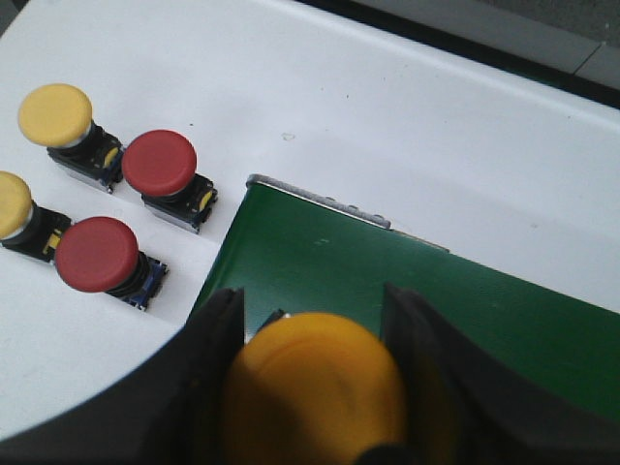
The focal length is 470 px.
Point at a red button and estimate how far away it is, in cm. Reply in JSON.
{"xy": [160, 159], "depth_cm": 24.8}
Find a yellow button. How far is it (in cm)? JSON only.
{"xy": [56, 110], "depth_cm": 25.7}
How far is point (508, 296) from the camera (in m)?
0.24
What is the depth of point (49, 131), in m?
0.25
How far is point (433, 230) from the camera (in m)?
0.32
